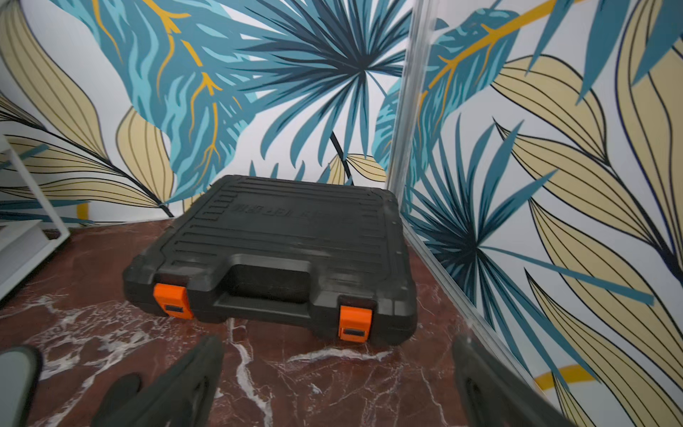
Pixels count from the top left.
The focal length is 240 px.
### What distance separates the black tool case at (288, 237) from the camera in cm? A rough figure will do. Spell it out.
thirty-five centimetres

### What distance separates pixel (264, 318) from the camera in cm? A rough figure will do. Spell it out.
twenty-nine centimetres

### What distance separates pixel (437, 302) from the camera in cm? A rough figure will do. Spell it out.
thirty-seven centimetres

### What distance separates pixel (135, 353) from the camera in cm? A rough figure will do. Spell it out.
twenty-nine centimetres

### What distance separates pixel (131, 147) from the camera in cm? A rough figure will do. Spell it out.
forty-six centimetres

